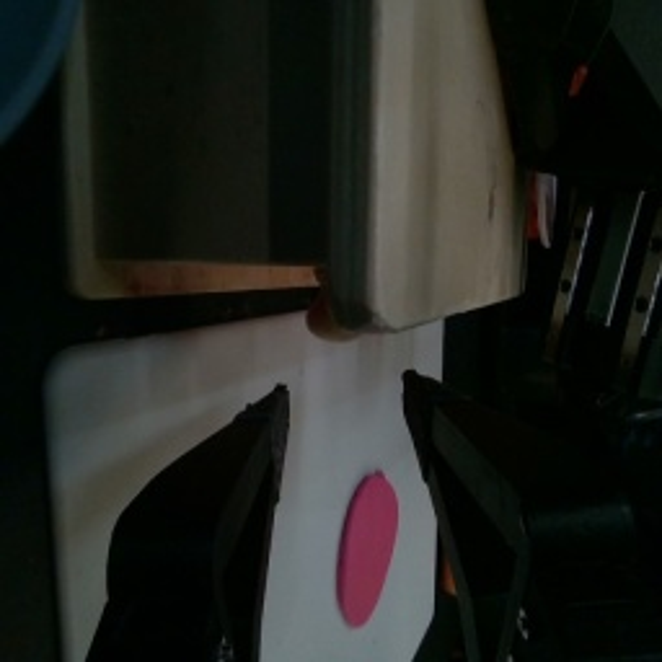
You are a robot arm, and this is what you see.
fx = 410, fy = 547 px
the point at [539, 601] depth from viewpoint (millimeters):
68
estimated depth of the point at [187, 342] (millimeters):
160
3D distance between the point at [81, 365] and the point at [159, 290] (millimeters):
32
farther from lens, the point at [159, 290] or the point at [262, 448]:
point at [159, 290]
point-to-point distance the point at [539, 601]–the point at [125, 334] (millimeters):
135
